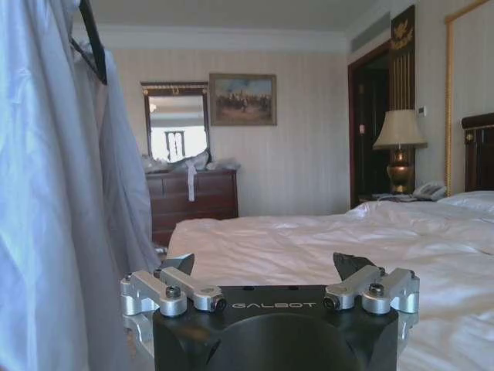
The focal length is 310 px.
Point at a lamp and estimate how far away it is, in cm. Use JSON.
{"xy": [400, 131], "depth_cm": 257.7}
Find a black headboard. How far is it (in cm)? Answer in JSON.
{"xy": [479, 127], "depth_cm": 210.6}
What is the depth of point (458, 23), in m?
2.306
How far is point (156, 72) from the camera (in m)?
3.509
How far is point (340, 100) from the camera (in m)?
3.960
